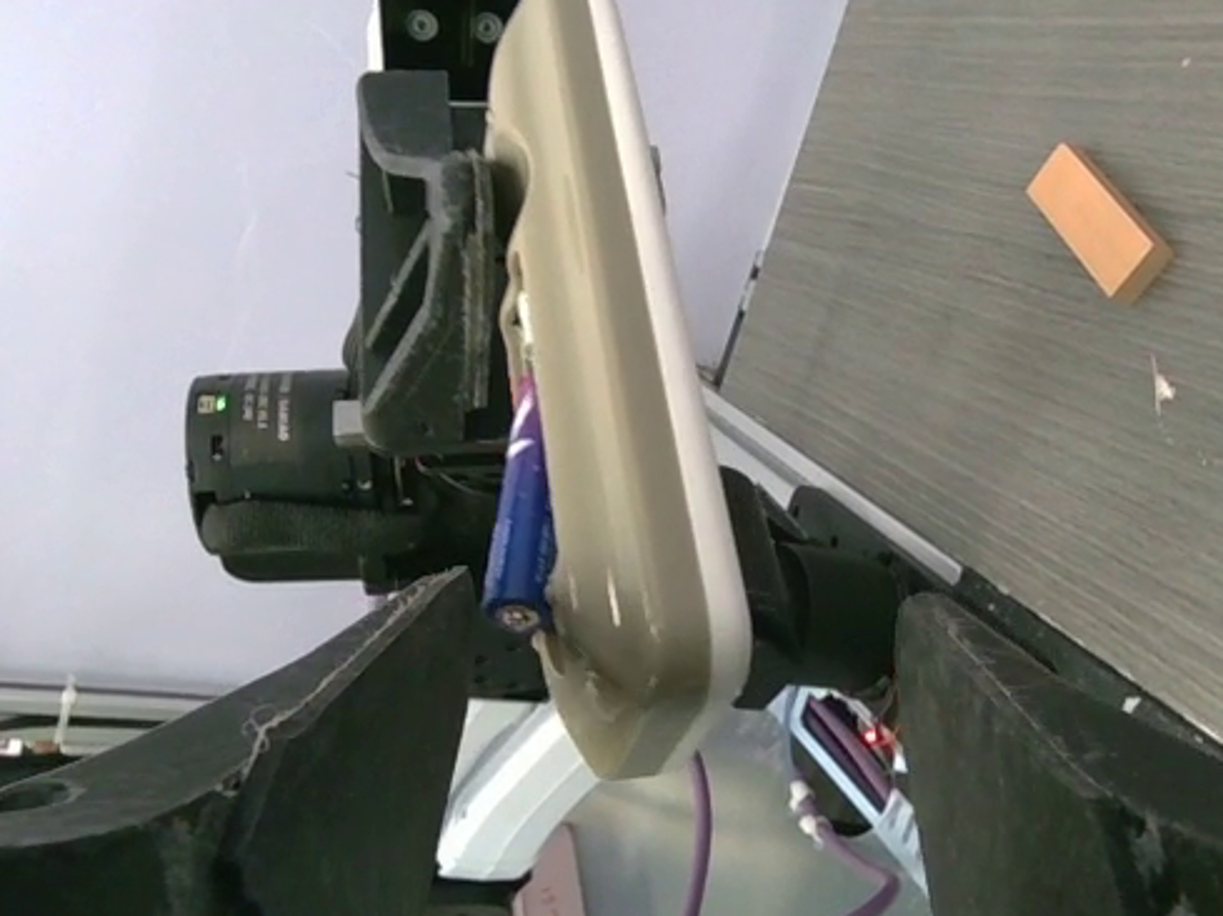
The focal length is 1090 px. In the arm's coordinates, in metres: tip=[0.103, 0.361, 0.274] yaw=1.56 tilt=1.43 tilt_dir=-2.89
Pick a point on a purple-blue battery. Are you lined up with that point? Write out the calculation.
Purple-blue battery: pixel (521, 549)
Where the gripper would land, going straight down: (679, 613)
Offset right in the image ≈ -0.014 m
Offset up in the image ≈ 0.010 m
Image right, in the arm's axes = (cos(yaw), sin(yaw)) = (cos(1.56), sin(1.56)) = (0.011, 1.000)
Image up, in the arm's axes = (-sin(yaw), cos(yaw)) = (-1.000, 0.011)
Move = offset right × image right + offset up × image up = -0.014 × (0.011, 1.000) + 0.010 × (-1.000, 0.011) = (-0.010, -0.014) m
Target = tip + move = (0.103, 0.361) + (-0.010, -0.014) = (0.093, 0.347) m
Length of the move = √((-0.010)² + (-0.014)²) = 0.017 m
Lined up (within 0.02 m)? 0.017 < 0.02, so yes
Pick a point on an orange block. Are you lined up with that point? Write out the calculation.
Orange block: pixel (1104, 231)
Where the gripper would land, going straight down: (679, 613)
Offset right in the image ≈ -0.101 m (as if seen from straight overhead; perspective puts the point's pixel right of the landing spot)
Offset up in the image ≈ 0.210 m
Image right, in the arm's axes = (cos(yaw), sin(yaw)) = (cos(1.56), sin(1.56)) = (0.011, 1.000)
Image up, in the arm's axes = (-sin(yaw), cos(yaw)) = (-1.000, 0.011)
Move = offset right × image right + offset up × image up = -0.101 × (0.011, 1.000) + 0.210 × (-1.000, 0.011) = (-0.211, -0.099) m
Target = tip + move = (0.103, 0.361) + (-0.211, -0.099) = (-0.108, 0.262) m
Length of the move = √((-0.211)² + (-0.099)²) = 0.233 m
Lined up (within 0.02 m)? 0.233 ≥ 0.02, so no
